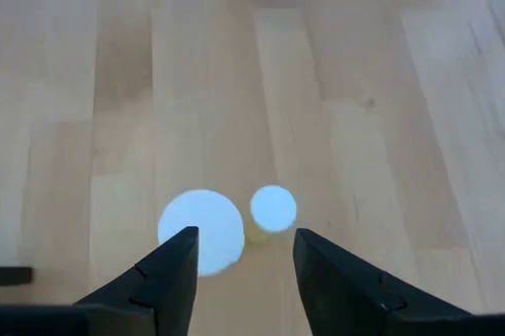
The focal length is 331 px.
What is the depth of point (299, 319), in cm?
22.6
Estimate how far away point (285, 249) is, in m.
0.239
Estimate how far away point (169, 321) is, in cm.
6.9
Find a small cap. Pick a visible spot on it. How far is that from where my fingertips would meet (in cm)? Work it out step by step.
Where the fingertips would meet: at (247, 243), depth ~ 11.0 cm
Small cap: at (273, 208), depth ~ 18.4 cm
Ahead = object depth - fingertip depth = 18.4 - 11.0 = 7.4 cm
Right of the fingertips ~ 2.1 cm
Down from the fingertips ~ -0.7 cm
Straight-line distance = sqrt(ahead**2 + right**2 + down**2) = sqrt(7.4**2 + 2.1**2 + (-0.7)**2) = 7.7 cm
